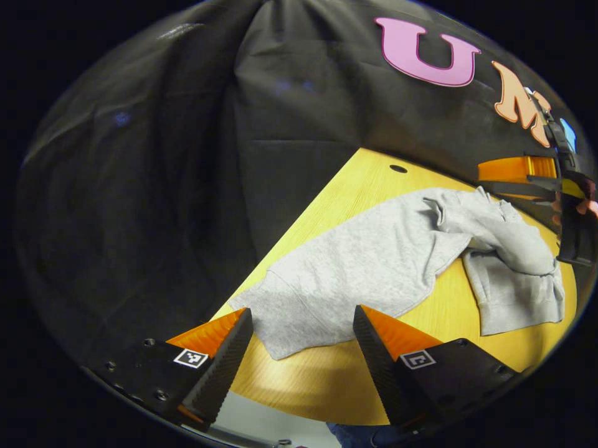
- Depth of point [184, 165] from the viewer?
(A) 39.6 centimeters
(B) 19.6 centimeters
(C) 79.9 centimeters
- A
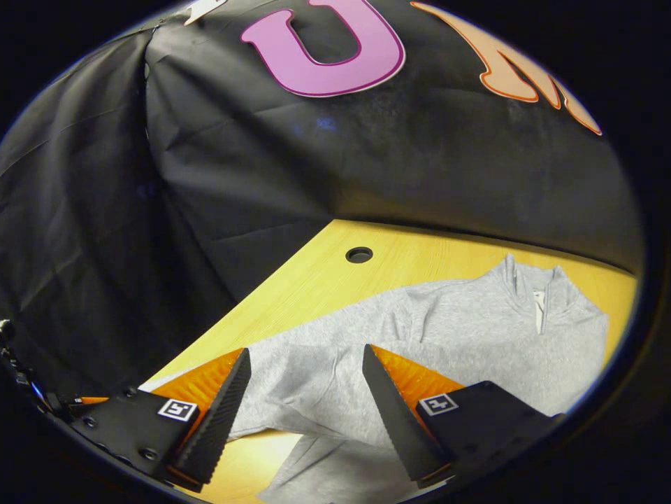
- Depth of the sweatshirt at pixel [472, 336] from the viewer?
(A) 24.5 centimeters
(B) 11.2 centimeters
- A
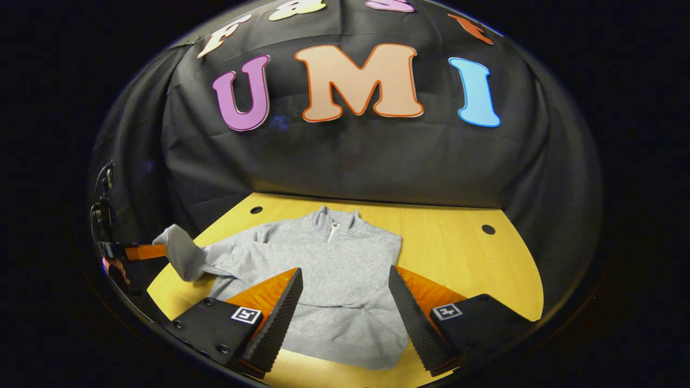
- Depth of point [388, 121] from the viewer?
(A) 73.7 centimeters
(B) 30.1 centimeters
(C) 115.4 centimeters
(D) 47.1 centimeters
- D
